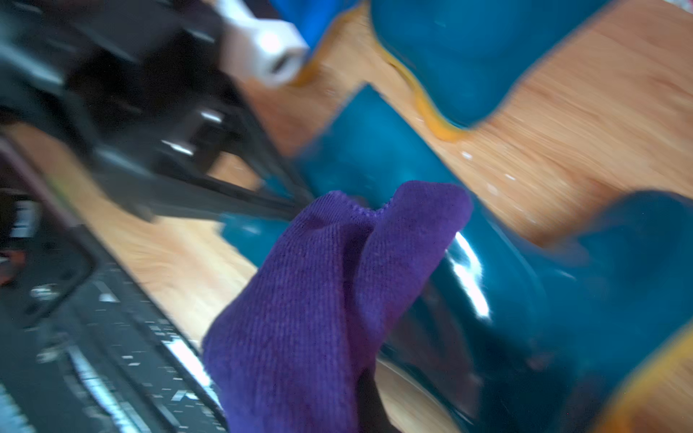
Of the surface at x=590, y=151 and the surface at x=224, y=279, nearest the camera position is the surface at x=224, y=279.
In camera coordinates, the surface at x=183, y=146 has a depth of 9.8 centimeters.
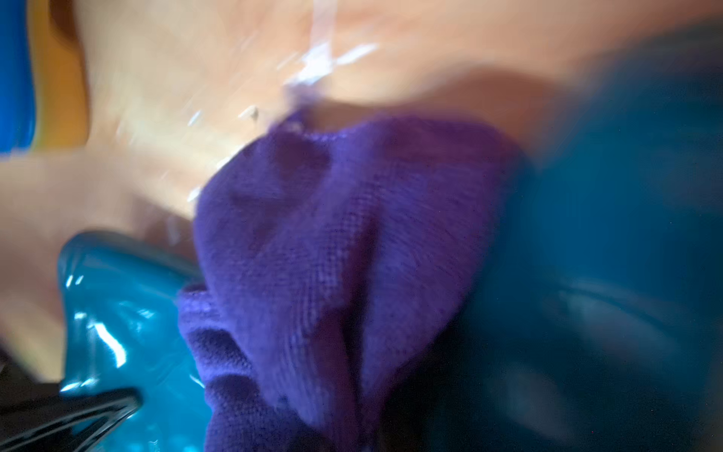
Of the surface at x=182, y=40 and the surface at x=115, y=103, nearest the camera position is the surface at x=182, y=40.
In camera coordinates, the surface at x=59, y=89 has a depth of 17.2 centimeters.
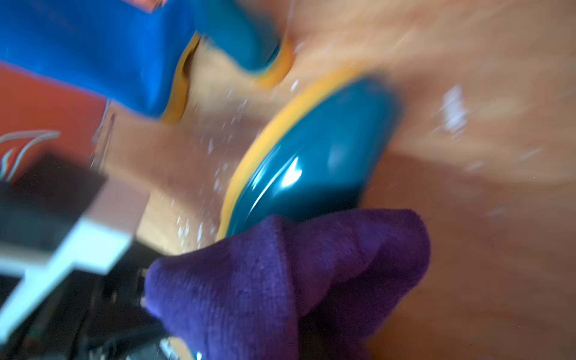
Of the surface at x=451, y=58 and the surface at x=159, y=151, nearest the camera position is the surface at x=451, y=58.
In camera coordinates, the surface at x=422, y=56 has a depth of 15.7 centimeters.
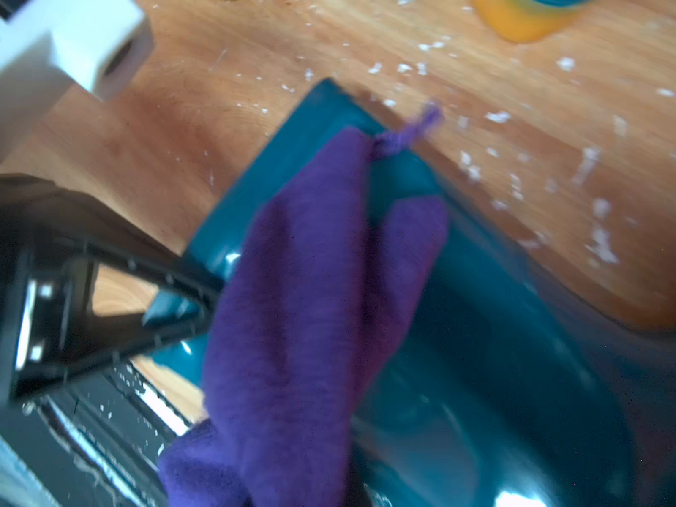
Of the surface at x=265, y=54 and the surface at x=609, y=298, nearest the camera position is the surface at x=609, y=298.
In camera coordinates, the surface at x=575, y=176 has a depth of 17.7 centimeters.
